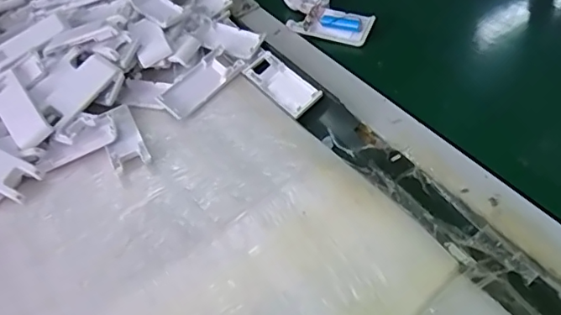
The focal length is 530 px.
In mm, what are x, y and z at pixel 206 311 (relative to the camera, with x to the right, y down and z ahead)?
(-56, 118, 405)

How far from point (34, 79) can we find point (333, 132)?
0.329 m

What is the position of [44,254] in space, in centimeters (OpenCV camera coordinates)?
(-21.4, 8.9, 49.1)

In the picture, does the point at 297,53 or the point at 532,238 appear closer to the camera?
the point at 532,238

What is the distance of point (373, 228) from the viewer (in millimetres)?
420

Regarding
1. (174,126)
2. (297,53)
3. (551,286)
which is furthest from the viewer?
(297,53)

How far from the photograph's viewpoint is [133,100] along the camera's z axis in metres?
0.610

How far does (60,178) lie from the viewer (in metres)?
0.552

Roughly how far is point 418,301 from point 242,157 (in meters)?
0.223

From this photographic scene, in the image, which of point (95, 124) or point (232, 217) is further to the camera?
point (95, 124)

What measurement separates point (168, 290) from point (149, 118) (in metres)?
0.229

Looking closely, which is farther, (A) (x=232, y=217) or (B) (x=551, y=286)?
(A) (x=232, y=217)

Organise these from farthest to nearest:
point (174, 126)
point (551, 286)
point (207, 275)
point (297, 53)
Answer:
point (297, 53) → point (174, 126) → point (207, 275) → point (551, 286)

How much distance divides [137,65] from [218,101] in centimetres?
11.3

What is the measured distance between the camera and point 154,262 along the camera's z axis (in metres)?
0.448

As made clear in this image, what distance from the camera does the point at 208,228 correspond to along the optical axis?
1.518 ft

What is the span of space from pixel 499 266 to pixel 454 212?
2.32 inches

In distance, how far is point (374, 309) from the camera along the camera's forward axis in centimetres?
37.6

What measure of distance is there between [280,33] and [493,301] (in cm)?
42.7

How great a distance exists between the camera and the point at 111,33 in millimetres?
606

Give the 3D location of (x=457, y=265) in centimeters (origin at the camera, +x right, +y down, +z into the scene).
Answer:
(13.5, 8.2, 39.1)

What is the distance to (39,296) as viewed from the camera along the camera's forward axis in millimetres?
459

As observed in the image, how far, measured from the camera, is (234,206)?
0.473 m
